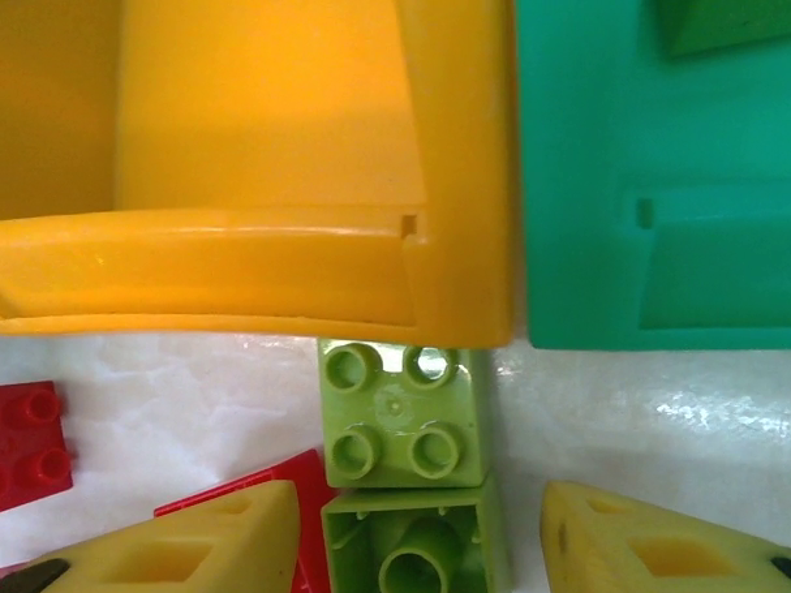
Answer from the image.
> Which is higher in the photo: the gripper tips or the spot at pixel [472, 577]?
the gripper tips
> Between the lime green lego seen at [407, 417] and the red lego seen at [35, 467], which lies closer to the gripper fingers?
the lime green lego
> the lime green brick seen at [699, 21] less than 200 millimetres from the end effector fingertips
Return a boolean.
true
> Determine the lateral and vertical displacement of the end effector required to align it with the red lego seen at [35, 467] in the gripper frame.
left by 99 millimetres, down by 21 millimetres
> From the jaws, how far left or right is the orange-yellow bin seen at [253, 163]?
left by 41 millimetres
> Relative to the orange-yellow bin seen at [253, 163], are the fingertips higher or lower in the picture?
lower
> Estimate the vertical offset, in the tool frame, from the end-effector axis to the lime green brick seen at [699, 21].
up by 80 millimetres
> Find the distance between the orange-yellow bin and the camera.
128 millimetres
